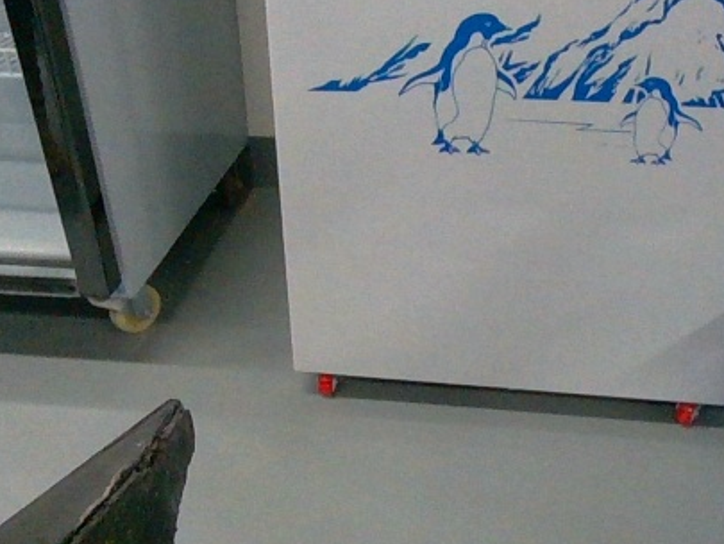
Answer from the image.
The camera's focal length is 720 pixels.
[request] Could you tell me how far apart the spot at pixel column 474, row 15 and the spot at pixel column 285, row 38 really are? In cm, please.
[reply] 17.3 cm
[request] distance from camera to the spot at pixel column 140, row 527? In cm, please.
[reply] 8.6 cm
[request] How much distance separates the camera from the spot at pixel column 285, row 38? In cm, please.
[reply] 65.8 cm
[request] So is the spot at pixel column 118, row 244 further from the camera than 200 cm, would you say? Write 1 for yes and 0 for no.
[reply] 0
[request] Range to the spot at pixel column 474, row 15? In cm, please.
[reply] 61.6 cm
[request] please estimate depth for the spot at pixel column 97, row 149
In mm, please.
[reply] 764 mm
